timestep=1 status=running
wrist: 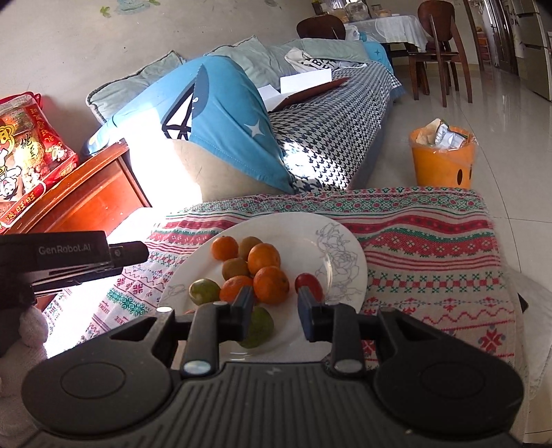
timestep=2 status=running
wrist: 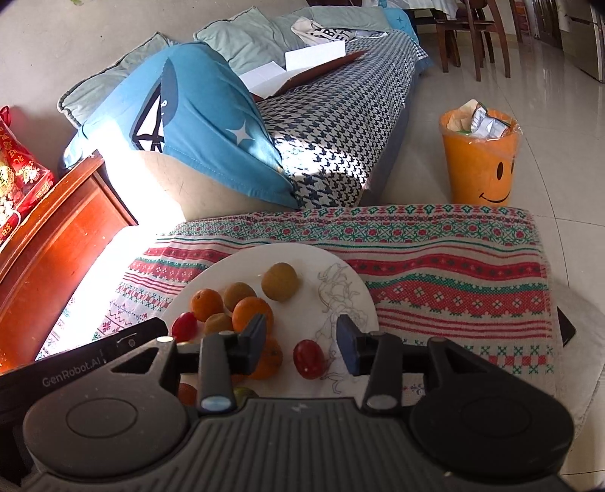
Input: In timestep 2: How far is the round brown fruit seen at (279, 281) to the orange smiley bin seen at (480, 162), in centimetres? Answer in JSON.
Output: {"result_cm": 51.2}
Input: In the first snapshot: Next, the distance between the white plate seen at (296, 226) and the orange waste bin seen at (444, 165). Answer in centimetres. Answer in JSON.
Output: {"result_cm": 48.4}
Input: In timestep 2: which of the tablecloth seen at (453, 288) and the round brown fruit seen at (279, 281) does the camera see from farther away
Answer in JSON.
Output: {"result": "round brown fruit"}
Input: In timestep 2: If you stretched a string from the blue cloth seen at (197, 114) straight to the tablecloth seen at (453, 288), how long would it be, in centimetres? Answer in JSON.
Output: {"result_cm": 27.6}
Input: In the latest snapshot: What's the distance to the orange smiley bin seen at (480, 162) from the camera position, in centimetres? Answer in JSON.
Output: {"result_cm": 47.3}
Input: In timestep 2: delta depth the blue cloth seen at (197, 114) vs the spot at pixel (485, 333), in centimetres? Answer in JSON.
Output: {"result_cm": 9.9}
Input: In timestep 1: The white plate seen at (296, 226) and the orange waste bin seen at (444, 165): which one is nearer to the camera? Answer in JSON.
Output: {"result": "white plate"}
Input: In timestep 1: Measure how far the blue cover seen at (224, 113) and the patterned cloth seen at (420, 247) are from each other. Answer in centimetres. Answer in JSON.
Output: {"result_cm": 27.7}
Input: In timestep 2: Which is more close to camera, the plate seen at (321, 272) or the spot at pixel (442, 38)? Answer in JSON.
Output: {"result": "plate seen at (321, 272)"}
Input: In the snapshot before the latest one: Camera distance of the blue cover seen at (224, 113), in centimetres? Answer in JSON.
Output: {"result_cm": 30.6}
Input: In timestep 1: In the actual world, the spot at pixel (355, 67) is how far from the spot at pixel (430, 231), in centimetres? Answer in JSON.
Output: {"result_cm": 149.3}
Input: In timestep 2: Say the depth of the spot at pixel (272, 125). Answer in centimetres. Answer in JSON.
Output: {"result_cm": 37.8}
